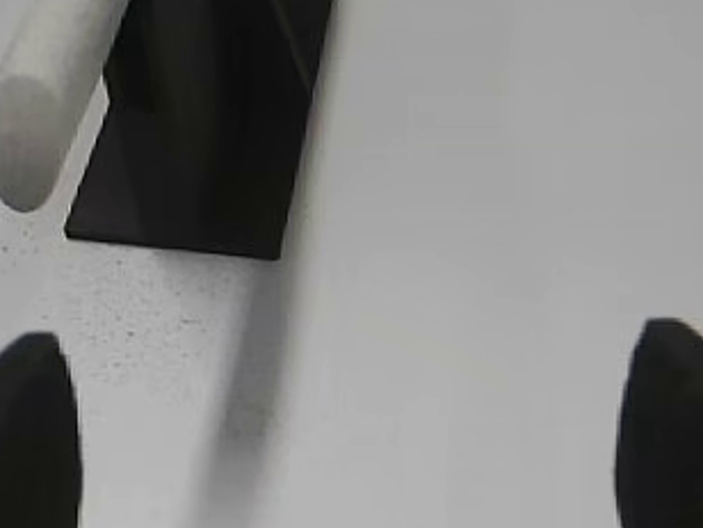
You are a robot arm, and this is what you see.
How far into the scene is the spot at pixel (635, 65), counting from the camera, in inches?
17.8 in
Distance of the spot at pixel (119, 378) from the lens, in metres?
0.372 m
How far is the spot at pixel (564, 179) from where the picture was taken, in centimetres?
41.9 cm
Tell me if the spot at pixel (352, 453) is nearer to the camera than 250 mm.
nope
